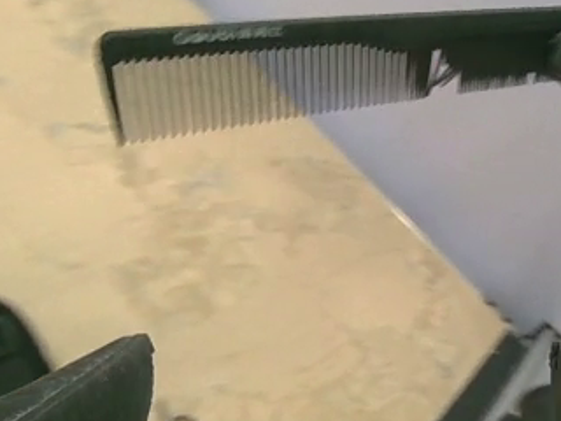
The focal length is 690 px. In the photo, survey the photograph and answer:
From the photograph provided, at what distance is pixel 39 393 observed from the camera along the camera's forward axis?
110mm

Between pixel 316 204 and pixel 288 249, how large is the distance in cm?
9.4

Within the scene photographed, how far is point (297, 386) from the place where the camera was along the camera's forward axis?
60.5cm

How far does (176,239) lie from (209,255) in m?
0.034

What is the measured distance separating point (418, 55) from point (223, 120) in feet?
0.215

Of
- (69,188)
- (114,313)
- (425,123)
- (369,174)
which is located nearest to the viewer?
(114,313)

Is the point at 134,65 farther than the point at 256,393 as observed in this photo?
No

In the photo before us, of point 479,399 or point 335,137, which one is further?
point 335,137

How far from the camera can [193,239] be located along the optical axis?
668 millimetres

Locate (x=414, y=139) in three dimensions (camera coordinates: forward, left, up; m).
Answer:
(0.876, -0.174, 0.092)

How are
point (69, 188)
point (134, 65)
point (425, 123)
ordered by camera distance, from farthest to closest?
point (425, 123), point (69, 188), point (134, 65)

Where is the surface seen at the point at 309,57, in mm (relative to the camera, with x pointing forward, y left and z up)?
(204, -9, 45)

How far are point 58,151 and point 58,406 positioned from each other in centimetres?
58.8

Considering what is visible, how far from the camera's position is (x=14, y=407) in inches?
4.12

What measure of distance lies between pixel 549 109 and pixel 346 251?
11.27 inches

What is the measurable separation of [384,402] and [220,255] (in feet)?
0.693

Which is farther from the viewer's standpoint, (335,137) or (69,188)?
(335,137)

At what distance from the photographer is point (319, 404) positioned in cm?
60.3

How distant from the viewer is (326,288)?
27.83 inches

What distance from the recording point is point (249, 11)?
0.977 meters

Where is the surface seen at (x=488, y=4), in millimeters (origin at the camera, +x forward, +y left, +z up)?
(765, -237, 236)

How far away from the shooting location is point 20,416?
0.101 m

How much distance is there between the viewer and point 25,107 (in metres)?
0.683
